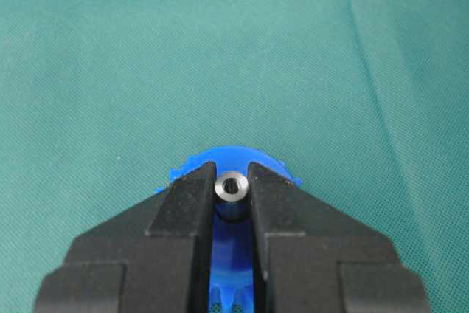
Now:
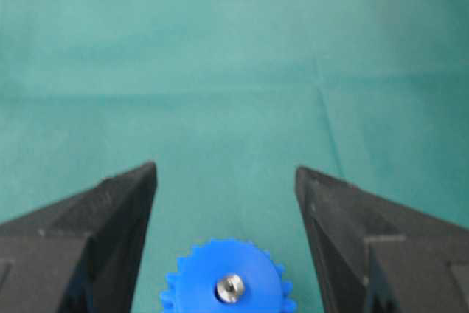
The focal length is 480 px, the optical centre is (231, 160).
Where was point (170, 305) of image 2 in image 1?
hidden
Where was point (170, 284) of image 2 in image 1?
hidden
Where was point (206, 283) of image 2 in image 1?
hidden
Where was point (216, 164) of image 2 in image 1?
[219, 65]
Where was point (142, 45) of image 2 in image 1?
out of view
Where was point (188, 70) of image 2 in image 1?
out of view
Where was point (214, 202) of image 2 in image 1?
[217, 109]
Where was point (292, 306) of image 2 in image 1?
hidden
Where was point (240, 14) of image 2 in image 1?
out of view
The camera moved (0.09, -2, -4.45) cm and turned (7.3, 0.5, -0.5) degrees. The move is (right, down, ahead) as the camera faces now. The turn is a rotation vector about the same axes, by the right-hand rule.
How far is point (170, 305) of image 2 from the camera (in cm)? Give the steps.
Match in image 1: hidden, so can't triangulate
Depth by eye ≈ 22.5 cm
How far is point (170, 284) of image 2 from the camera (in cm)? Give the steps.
Match in image 1: hidden, so can't triangulate
Depth by eye ≈ 22.8 cm
